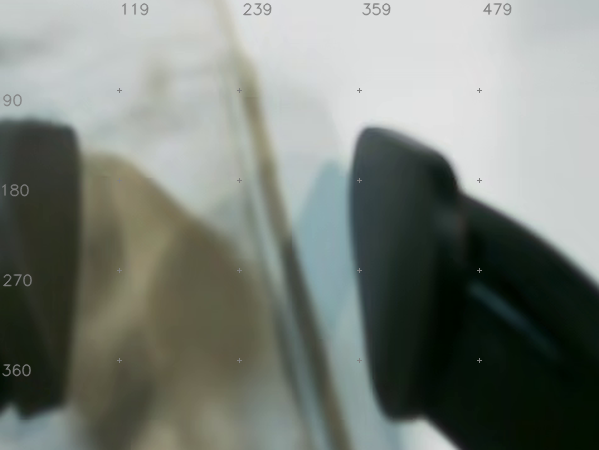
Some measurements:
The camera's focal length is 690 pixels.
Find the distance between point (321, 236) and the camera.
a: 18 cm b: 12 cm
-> b
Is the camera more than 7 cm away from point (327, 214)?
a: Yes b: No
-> a
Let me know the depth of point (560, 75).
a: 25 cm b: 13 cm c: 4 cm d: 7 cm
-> b
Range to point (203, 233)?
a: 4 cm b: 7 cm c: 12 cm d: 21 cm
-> c
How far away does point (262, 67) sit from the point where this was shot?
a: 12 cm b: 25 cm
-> a
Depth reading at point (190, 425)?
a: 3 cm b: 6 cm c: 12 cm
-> c
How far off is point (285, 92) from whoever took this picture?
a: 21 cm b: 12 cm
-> b
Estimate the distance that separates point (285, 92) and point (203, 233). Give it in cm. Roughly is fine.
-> 3 cm.
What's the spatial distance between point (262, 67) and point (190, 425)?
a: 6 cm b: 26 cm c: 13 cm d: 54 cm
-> a
